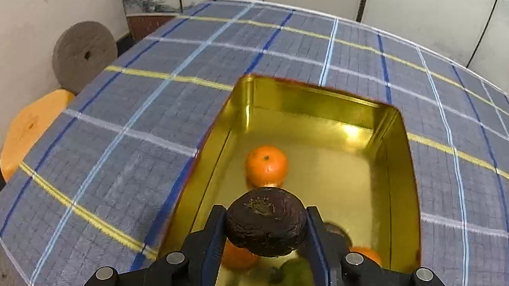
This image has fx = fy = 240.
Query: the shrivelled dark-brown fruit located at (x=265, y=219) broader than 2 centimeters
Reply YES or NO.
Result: YES.
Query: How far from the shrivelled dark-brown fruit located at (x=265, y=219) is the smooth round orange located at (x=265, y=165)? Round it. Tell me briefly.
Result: Straight line: 10 centimeters.
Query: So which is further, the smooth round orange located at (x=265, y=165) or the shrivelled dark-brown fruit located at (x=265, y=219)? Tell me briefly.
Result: The smooth round orange, I'd say.
